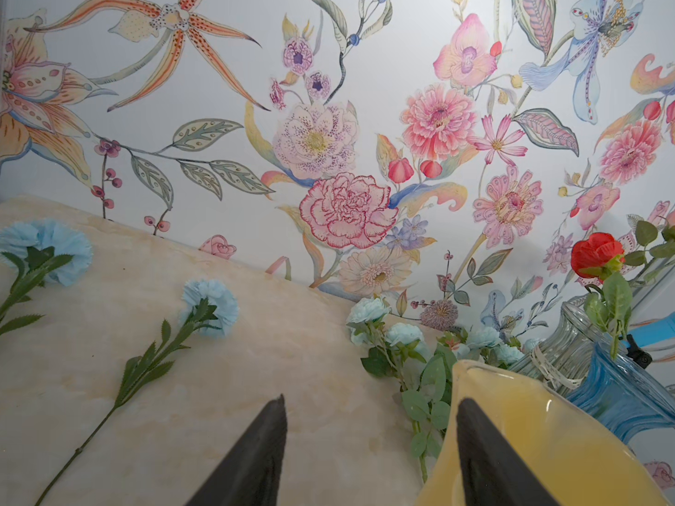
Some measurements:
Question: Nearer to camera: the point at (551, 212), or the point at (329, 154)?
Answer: The point at (329, 154)

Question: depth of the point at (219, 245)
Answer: 51 cm

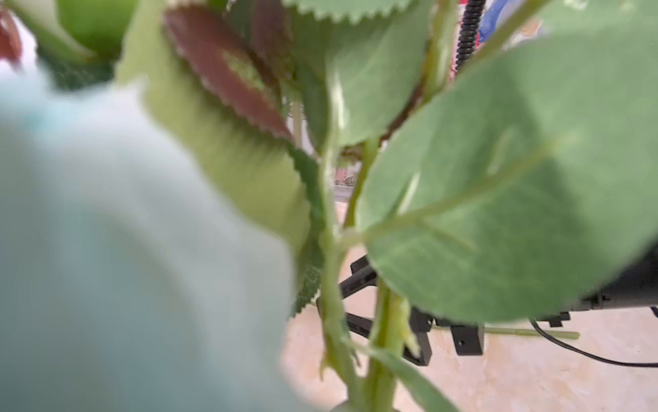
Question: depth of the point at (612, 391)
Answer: 35 cm

